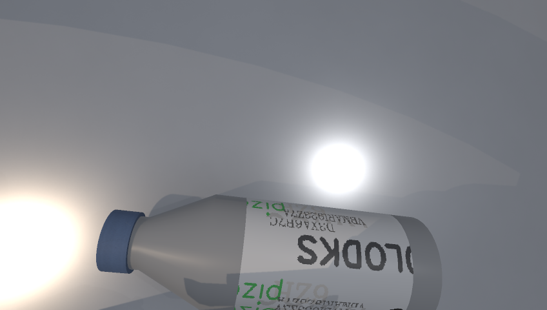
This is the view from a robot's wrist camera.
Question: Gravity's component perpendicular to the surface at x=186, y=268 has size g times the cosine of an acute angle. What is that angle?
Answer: 27 degrees

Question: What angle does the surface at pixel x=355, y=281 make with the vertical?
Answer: 84 degrees

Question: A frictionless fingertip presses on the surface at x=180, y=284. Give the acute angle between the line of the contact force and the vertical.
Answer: 40 degrees

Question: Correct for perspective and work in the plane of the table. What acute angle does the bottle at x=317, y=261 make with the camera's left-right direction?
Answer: 7 degrees

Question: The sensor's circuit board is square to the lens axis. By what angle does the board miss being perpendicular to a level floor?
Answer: 81 degrees

